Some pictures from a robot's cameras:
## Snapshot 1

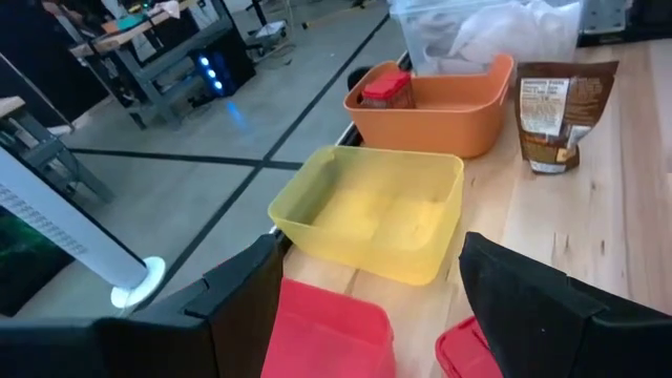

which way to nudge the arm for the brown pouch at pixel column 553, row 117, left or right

right

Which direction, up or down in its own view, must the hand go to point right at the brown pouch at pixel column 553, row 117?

up

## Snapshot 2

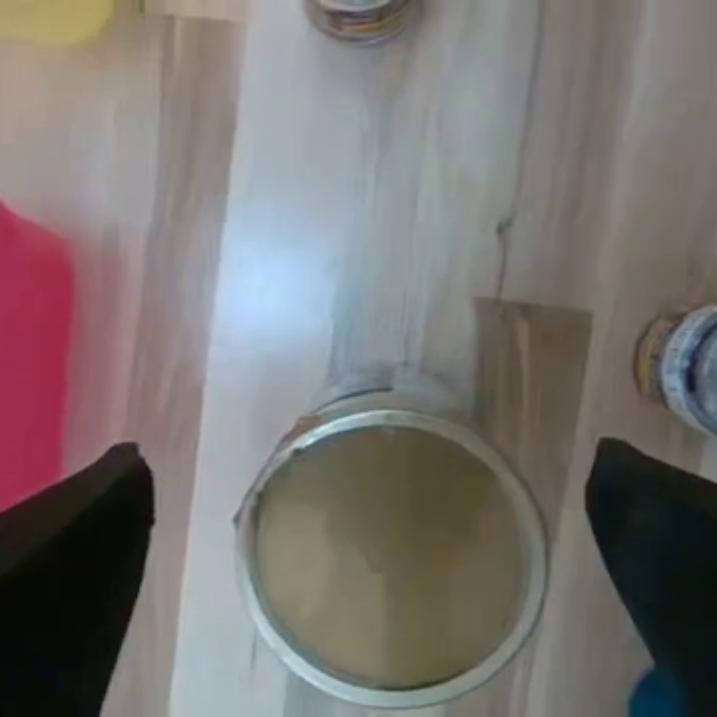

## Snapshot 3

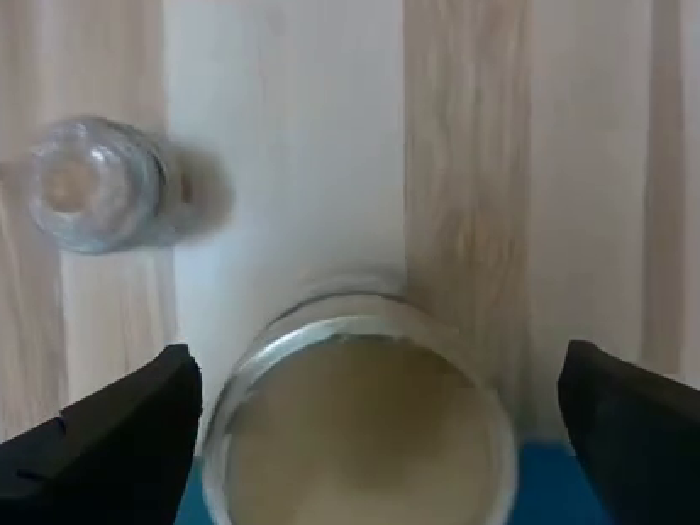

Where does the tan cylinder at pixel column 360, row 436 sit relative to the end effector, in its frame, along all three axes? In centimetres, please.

0.4 centimetres to the left, 0.8 centimetres down and 0.9 centimetres back

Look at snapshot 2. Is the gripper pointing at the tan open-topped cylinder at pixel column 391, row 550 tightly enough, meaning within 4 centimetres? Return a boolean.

true

